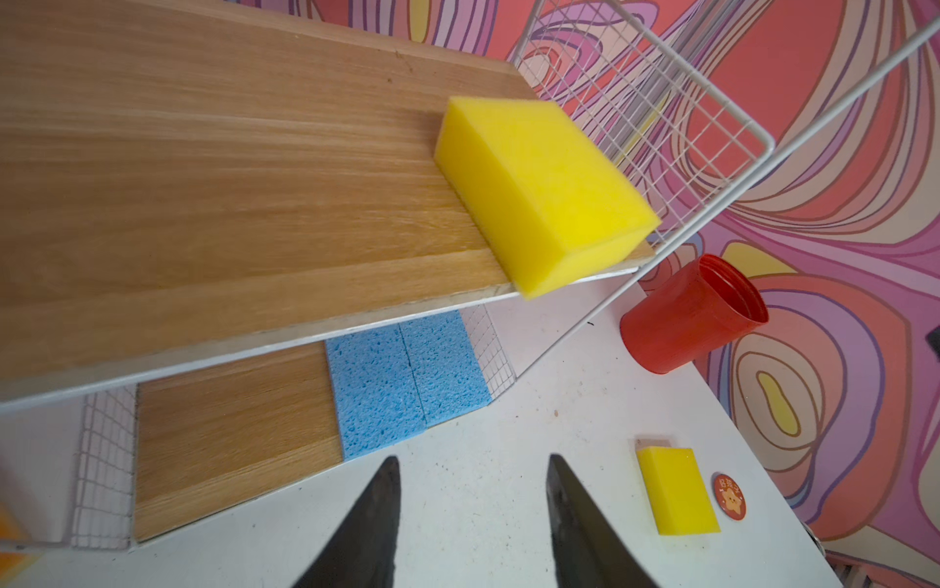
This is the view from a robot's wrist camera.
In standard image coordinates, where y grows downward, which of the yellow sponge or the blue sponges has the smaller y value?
The yellow sponge.
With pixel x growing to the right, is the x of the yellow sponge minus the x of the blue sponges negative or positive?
Positive.
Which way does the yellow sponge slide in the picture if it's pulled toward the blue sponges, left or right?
Left.
